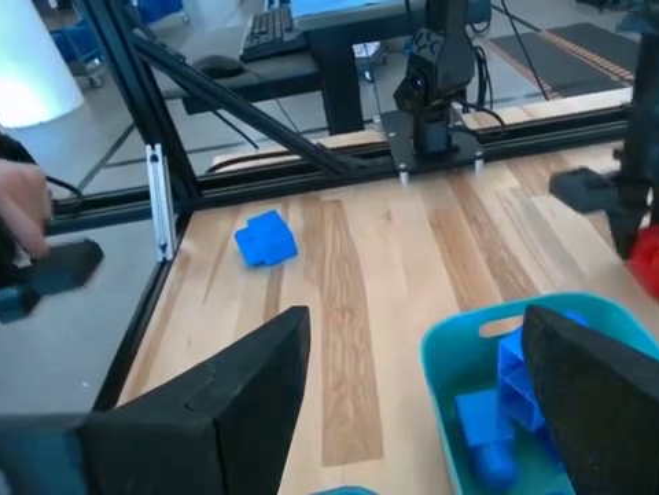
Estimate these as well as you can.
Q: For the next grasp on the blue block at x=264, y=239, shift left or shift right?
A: left
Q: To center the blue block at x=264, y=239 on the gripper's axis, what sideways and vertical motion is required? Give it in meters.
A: left by 0.140 m, down by 0.112 m
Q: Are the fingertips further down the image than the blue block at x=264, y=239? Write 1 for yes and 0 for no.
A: 1
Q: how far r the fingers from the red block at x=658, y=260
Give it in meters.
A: 0.392 m
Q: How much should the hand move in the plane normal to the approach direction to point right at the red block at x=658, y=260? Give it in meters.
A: right by 0.252 m, down by 0.097 m
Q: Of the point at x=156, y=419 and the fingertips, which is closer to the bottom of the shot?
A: the point at x=156, y=419
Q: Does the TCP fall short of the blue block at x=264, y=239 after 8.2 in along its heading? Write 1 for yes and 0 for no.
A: 1
